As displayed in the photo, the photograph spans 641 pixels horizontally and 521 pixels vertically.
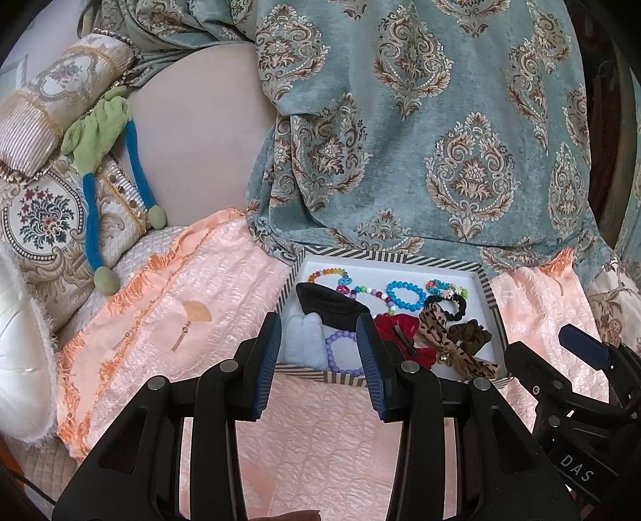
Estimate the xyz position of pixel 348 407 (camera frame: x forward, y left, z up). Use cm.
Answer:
(25.2, -3.7, -16.9)

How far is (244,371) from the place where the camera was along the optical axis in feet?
0.255

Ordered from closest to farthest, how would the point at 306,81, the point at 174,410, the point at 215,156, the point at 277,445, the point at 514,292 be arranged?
the point at 174,410, the point at 277,445, the point at 514,292, the point at 306,81, the point at 215,156

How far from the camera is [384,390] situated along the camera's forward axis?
71 millimetres

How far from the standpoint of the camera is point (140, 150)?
0.559 meters

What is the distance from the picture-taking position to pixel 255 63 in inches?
16.06

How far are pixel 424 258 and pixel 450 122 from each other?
0.284 meters

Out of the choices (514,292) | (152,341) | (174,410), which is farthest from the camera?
(514,292)

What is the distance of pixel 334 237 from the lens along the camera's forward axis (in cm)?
49.7

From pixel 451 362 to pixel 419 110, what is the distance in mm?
451

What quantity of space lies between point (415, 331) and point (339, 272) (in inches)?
6.58

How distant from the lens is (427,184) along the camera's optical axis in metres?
0.433

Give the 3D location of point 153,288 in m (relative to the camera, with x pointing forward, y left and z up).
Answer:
(0.403, 0.318, -0.051)

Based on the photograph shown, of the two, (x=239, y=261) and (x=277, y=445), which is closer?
(x=277, y=445)

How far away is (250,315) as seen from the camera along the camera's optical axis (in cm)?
34.7

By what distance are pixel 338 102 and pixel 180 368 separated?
53.4 cm

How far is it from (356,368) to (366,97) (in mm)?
460

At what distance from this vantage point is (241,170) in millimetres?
554

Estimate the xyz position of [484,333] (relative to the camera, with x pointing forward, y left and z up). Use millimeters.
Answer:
(277, -233, -99)

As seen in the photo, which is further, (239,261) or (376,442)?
(239,261)

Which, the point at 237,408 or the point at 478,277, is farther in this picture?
the point at 478,277

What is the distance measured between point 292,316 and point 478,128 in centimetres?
50.4

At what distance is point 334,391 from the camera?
0.881 ft
